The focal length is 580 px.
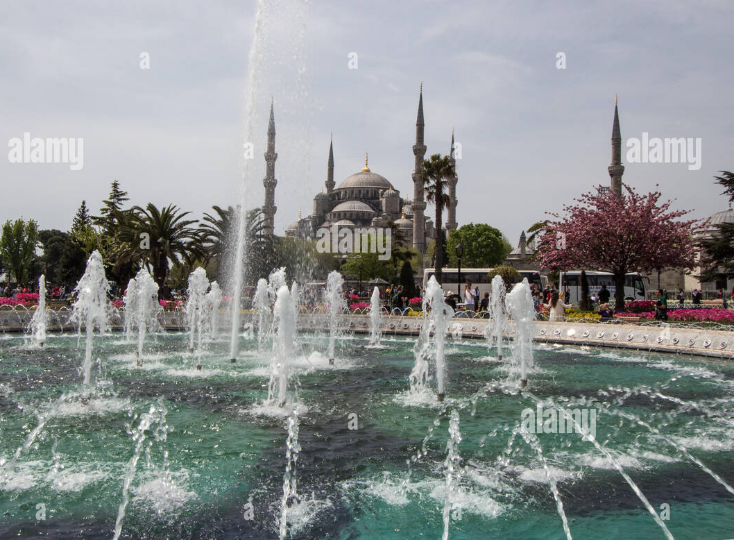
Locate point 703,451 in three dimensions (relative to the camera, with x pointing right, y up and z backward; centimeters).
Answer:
(352, -190, -617)

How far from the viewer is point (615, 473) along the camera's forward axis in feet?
17.8

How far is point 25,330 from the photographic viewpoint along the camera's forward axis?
17.4 meters

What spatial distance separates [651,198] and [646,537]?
79.8ft

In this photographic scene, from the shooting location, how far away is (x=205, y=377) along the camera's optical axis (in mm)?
10182

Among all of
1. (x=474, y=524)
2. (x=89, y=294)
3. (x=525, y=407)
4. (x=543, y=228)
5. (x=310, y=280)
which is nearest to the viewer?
(x=474, y=524)

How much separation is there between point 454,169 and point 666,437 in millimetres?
27753

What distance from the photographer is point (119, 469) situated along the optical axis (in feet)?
17.2

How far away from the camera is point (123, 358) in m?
12.4

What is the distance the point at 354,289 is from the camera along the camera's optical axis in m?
59.9

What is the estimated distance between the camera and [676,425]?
720 cm

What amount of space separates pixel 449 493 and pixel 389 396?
3.98 meters

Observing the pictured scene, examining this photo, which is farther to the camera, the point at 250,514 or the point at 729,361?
the point at 729,361

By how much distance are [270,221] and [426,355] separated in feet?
156

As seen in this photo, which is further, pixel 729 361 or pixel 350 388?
pixel 729 361

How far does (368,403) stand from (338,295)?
1034cm

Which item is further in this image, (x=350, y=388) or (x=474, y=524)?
(x=350, y=388)

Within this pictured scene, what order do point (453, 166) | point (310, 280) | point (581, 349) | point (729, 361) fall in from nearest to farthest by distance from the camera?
1. point (729, 361)
2. point (581, 349)
3. point (453, 166)
4. point (310, 280)

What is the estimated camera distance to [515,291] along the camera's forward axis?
37.0 ft

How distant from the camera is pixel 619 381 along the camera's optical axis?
10.4m

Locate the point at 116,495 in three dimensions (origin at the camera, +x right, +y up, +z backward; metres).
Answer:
(-2.02, -1.82, -4.65)

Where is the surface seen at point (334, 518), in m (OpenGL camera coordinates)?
(-0.24, -1.84, -4.30)

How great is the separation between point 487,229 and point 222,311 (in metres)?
54.4
